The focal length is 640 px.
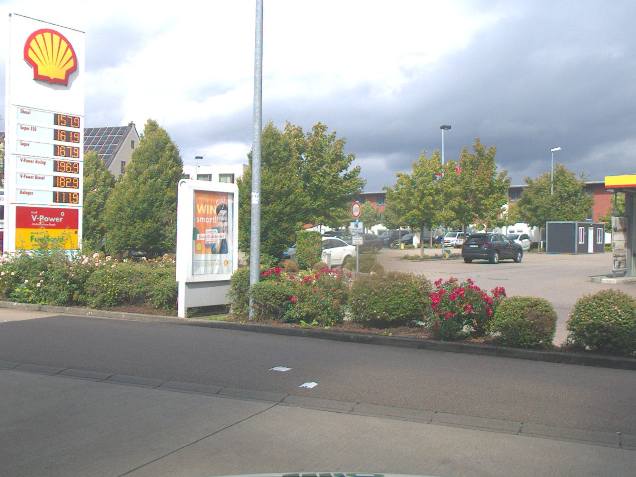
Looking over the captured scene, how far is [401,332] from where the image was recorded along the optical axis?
1017 cm

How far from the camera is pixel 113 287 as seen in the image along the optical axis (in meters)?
13.2

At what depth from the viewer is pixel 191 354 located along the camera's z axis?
8747 mm

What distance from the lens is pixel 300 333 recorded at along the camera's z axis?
1046 centimetres

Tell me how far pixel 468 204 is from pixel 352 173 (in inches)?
476

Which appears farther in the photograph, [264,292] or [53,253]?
[53,253]

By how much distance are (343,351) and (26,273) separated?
349 inches

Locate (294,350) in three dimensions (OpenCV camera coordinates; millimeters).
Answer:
(-328, 1502, 9007)

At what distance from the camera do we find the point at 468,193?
4307 centimetres

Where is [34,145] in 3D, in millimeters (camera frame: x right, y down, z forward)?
(-7526, -2361, 16813)

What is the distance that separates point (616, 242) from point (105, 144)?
66858 millimetres

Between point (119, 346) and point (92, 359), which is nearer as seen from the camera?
point (92, 359)

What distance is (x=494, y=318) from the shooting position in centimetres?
984

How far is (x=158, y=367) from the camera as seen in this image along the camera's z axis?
7.78 m

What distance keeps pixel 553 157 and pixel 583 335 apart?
48.8 metres

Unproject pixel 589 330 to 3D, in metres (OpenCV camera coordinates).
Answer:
(3.54, 1.15, 8.50)

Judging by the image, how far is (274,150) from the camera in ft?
88.0

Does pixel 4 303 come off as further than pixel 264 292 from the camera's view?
Yes

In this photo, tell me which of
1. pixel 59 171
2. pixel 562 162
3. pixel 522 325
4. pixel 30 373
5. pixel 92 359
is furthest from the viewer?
pixel 562 162

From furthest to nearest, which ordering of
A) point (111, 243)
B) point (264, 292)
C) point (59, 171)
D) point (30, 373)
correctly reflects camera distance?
1. point (111, 243)
2. point (59, 171)
3. point (264, 292)
4. point (30, 373)

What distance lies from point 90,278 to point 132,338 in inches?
192

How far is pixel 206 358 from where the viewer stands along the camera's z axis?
8442mm

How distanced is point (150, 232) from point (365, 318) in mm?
22945
